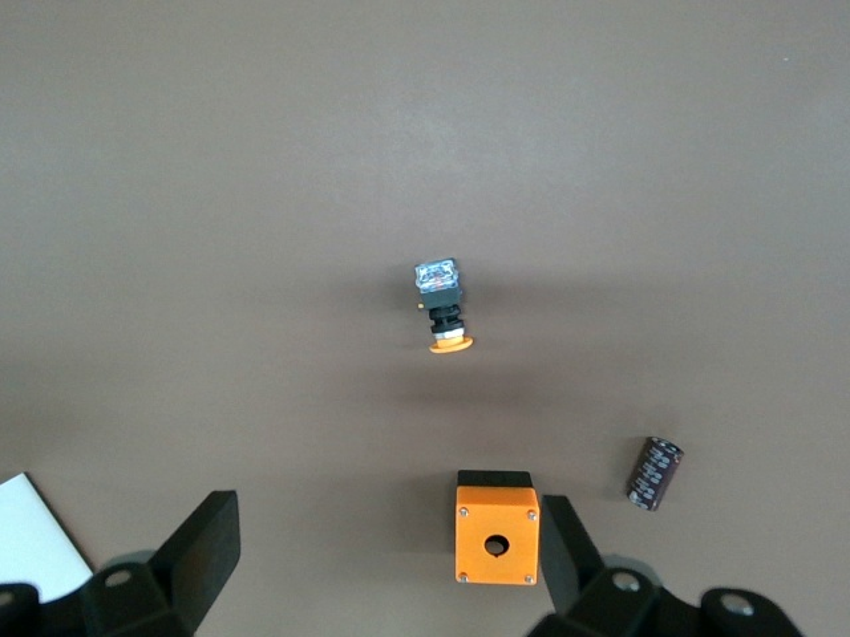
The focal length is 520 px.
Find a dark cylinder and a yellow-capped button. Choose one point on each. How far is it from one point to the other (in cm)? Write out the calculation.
Dark cylinder: pixel (655, 473), depth ≈ 46.5 cm
Yellow-capped button: pixel (442, 312), depth ≈ 44.7 cm
Offset across the image ≈ 24.3 cm
Depth offset = 46.5 − 44.7 = 1.8 cm
Straight-line distance = √(offset across the image² + depth offset²) = √(24.3² + 1.8²) = 24.4 cm
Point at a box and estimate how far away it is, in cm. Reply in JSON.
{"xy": [497, 535], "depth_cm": 45.6}
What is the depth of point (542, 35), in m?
0.419
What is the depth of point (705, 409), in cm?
47.5
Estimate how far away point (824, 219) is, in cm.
43.3
